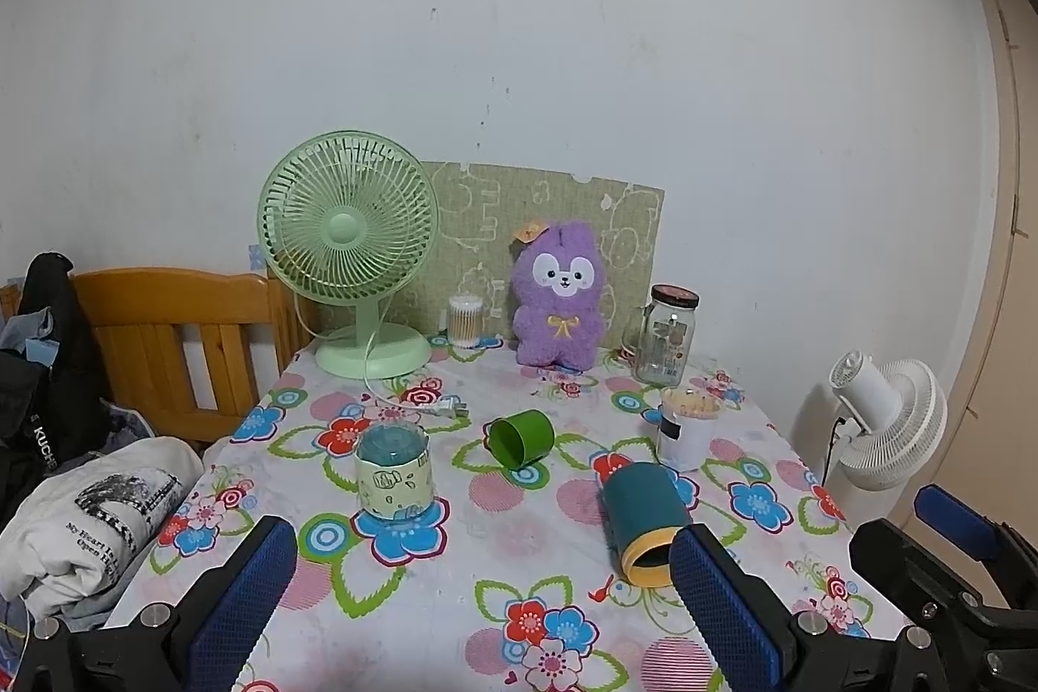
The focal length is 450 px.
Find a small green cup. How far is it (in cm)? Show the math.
Position in the image: (519, 439)
Edges: (490, 453), (551, 423)
Size in the image = √((551 - 490)² + (453 - 423)²) = 68 px
Actual size ≈ 7.1 cm
Depth = focal length × actual size / size in the image = 450 × 7.1 / 68 = 47.0 cm
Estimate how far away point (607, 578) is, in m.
0.330
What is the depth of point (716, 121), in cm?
56.6
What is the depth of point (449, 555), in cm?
34.7
